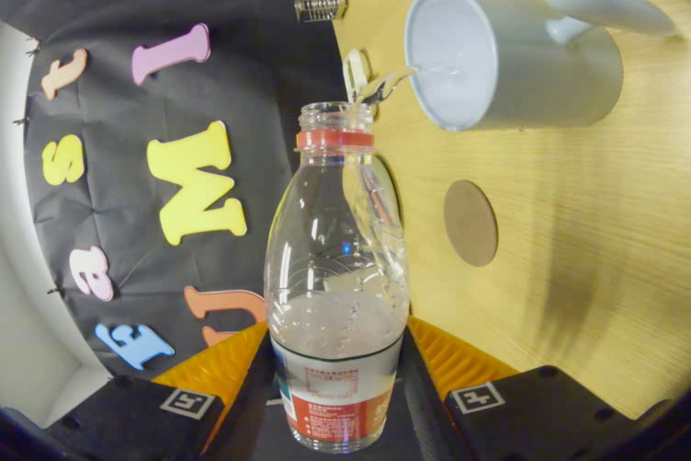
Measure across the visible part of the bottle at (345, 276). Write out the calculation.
Real size ≈ 5.5 cm
Edge pixels: (264, 282), (406, 272)
Apparent size = √((406 − 264)² + (282 − 272)²) = 142 px
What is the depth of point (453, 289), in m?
0.414
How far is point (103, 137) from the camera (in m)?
0.764
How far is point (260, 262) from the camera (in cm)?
82.4
